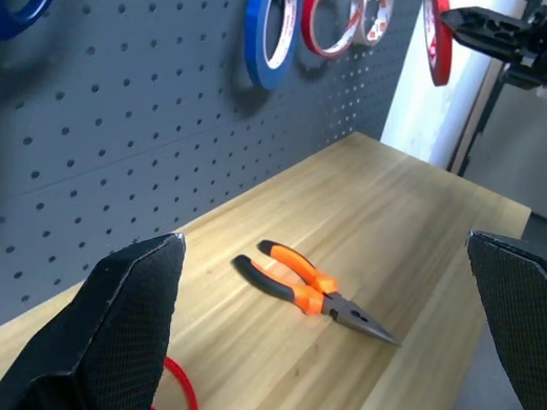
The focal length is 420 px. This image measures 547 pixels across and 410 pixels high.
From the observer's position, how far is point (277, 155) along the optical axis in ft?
1.71

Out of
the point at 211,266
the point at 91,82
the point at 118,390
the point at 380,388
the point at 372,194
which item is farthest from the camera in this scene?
the point at 372,194

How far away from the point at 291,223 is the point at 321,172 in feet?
0.44

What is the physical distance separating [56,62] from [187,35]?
0.10 metres

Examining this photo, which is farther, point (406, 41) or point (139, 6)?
point (406, 41)

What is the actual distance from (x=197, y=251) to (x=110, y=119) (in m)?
0.16

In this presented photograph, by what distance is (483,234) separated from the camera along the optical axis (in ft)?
0.32

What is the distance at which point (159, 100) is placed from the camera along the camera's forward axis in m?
0.32

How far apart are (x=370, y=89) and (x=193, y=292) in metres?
0.46

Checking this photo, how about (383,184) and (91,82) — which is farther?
(383,184)

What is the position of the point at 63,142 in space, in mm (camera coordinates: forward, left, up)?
(273, 136, 41)

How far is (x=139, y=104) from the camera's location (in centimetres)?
30.7

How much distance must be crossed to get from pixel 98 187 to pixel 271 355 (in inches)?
7.35

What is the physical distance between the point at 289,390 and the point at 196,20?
287mm

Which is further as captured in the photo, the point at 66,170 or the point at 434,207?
the point at 434,207

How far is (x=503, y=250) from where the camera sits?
8.7 cm

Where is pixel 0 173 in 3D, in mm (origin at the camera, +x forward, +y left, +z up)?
(250, 163, 19)

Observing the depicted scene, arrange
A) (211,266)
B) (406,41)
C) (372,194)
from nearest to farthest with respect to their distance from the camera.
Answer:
1. (211,266)
2. (372,194)
3. (406,41)

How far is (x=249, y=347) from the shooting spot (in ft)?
1.08

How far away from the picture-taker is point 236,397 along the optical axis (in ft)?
0.96

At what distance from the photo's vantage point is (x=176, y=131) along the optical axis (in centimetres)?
35.5

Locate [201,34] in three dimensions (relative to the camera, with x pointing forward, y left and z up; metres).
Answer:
(0.323, 0.056, 0.133)

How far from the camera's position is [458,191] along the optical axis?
23.79 inches
